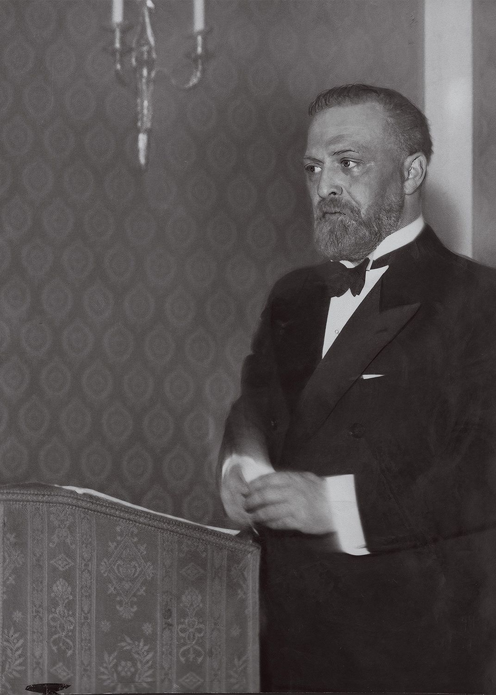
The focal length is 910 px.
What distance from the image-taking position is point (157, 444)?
2.99 metres

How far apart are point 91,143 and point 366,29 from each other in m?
1.06

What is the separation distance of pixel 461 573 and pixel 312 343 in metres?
0.89

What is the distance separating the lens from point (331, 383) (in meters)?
2.97

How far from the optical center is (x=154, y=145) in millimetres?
3141

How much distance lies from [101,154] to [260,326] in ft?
2.62

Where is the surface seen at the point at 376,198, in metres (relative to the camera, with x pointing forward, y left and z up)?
(3.00, -0.43, 0.49)

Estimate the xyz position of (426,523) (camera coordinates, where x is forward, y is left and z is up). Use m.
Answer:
(2.89, -0.57, -0.56)

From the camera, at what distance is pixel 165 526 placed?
2.93 metres

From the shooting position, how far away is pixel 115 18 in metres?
3.16

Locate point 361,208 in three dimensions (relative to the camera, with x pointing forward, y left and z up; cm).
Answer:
(300, -38, 46)

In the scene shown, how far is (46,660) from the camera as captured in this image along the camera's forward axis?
281cm

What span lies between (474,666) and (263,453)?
3.15ft

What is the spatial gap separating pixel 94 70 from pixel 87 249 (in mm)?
629

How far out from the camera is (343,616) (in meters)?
2.88

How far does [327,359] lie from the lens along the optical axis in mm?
3006

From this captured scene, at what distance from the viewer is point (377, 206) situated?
3.01m

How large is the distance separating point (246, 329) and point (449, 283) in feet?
2.29
